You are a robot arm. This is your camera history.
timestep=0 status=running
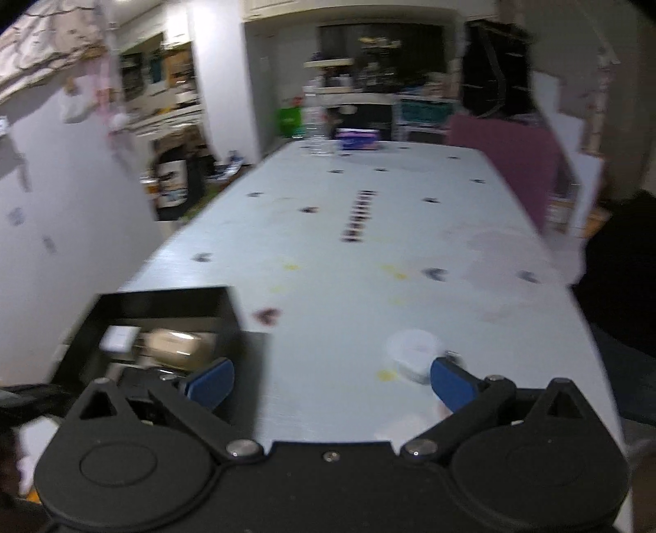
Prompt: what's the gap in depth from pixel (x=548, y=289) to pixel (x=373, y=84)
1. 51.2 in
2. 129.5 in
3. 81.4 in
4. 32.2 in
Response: 1. 51.2 in

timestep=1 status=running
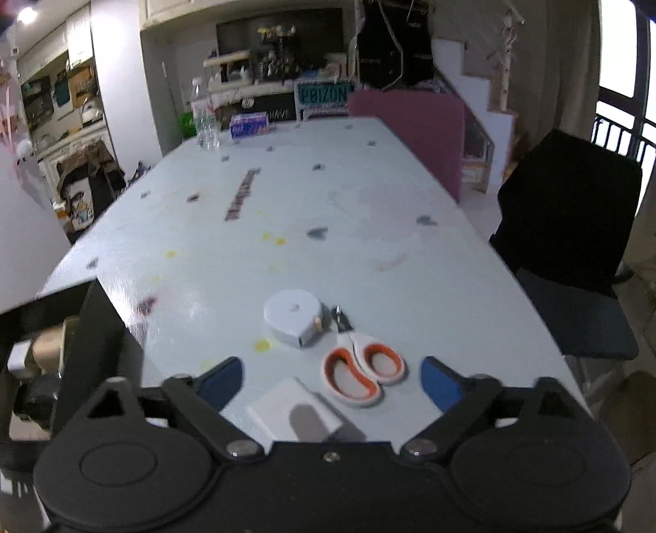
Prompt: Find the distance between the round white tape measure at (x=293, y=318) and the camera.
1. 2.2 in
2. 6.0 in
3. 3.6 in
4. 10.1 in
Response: 4. 10.1 in

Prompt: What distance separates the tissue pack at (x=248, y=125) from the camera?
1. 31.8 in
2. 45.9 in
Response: 1. 31.8 in

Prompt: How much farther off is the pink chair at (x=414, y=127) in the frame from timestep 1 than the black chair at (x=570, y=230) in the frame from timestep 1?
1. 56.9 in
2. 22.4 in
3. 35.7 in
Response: 3. 35.7 in

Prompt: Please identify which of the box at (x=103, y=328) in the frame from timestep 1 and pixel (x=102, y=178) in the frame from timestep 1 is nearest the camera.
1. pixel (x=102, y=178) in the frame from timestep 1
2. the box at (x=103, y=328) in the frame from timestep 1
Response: 2. the box at (x=103, y=328) in the frame from timestep 1

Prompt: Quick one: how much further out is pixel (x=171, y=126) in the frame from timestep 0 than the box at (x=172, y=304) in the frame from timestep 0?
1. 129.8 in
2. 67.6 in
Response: 2. 67.6 in

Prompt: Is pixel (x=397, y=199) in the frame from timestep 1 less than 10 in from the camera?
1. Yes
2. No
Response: 2. No

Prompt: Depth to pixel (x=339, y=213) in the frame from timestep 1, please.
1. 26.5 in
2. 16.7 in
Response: 2. 16.7 in

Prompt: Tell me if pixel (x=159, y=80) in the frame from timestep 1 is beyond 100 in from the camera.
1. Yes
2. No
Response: 2. No

